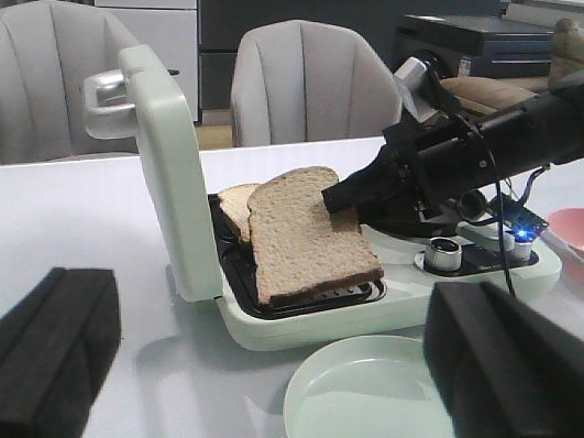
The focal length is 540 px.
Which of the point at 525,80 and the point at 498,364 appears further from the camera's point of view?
the point at 525,80

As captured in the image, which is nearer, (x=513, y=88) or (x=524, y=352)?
(x=524, y=352)

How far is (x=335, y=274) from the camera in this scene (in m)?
0.462

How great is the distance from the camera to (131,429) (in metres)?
0.409

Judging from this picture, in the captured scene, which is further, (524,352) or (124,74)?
(124,74)

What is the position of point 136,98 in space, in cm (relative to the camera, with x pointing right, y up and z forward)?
(-10.1, 7.9, 34.6)

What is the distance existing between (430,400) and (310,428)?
0.103m

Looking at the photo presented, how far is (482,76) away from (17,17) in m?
1.628

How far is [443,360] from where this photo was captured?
0.104 m

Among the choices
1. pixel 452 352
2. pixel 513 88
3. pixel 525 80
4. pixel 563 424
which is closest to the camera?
pixel 563 424

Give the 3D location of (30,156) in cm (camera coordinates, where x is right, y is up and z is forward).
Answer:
(-76.4, 18.1, 155.4)

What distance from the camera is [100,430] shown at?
0.406 metres

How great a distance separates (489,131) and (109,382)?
0.364m

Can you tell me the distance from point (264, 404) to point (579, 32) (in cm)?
186.0

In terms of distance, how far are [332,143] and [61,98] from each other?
99.8cm

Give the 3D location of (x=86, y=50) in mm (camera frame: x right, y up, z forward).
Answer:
(-621, 509, 1591)

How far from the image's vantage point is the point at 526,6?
2.531 metres

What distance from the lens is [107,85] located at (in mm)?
453

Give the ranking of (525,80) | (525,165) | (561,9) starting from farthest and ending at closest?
(561,9), (525,80), (525,165)

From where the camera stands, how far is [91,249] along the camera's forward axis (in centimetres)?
63.2

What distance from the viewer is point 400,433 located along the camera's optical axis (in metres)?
0.417

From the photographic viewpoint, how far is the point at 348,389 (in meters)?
0.451

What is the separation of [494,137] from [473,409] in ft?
1.206
